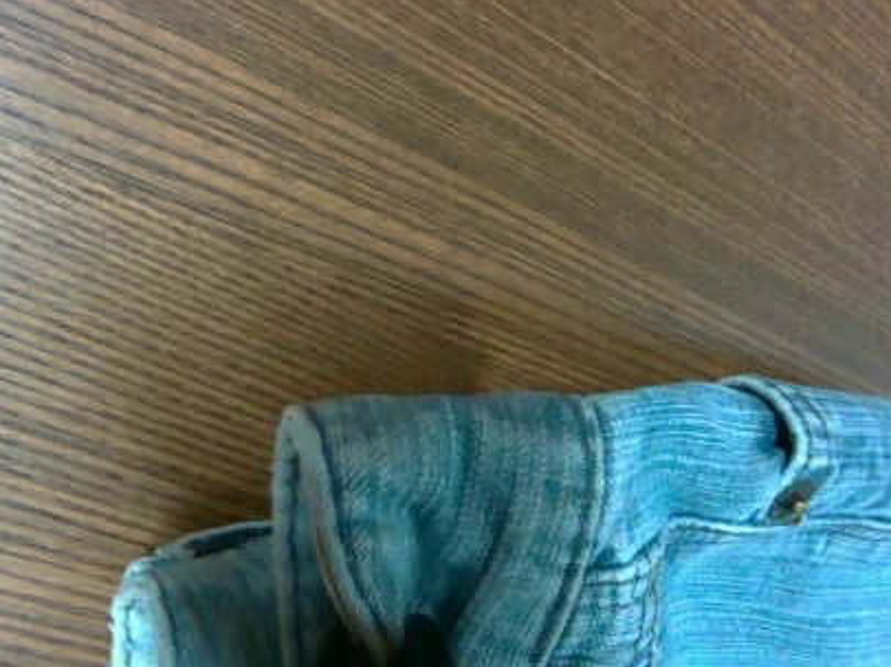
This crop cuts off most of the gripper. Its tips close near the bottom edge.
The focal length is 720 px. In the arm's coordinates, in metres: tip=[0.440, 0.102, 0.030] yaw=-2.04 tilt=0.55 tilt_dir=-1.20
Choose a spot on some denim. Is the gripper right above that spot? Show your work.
Denim: at (859, 617)
Going straight down, the gripper lands at: (297, 562)
Error right in the image ≈ 0.143 m
Error up in the image ≈ -0.026 m
Image right, in the arm's axes = (cos(yaw), sin(yaw)) = (cos(-2.04), sin(-2.04)) = (-0.452, -0.892)
Image up, in the arm's axes = (-sin(yaw), cos(yaw)) = (0.892, -0.452)
Move = error right * image right + error up * image up = 0.143 * (-0.452, -0.892) + (-0.026) * (0.892, -0.452) = (-0.088, -0.116) m
Goal = tip + move = (0.440, 0.102) + (-0.088, -0.116) = (0.352, -0.014) m
Distance to move = sqrt((-0.088)^2 + (-0.116)^2) = 0.146 m
Lined up (within 0.02 m)? 0.146 >= 0.02, so no
